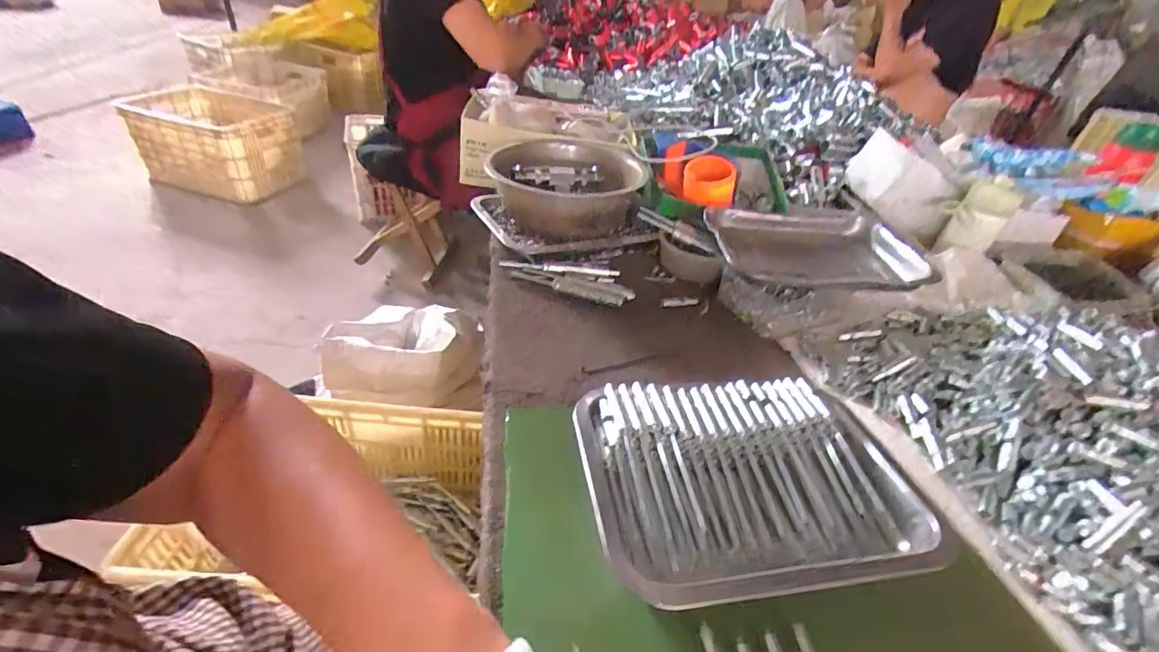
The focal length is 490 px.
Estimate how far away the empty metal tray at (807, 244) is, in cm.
64.2
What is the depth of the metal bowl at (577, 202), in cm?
72.8
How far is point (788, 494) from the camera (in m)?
0.36
